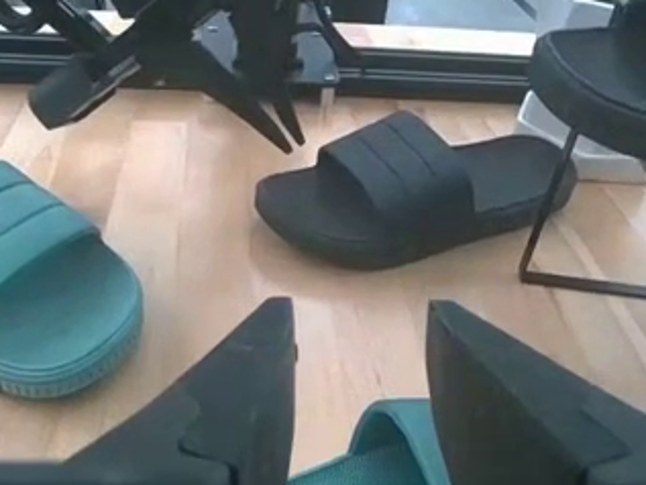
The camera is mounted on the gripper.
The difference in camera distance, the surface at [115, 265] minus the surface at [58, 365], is 61 millimetres.
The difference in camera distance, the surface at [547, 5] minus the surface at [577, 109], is 253 millimetres.
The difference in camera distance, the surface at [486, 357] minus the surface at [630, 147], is -177 millimetres.
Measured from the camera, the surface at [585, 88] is 268 millimetres away.
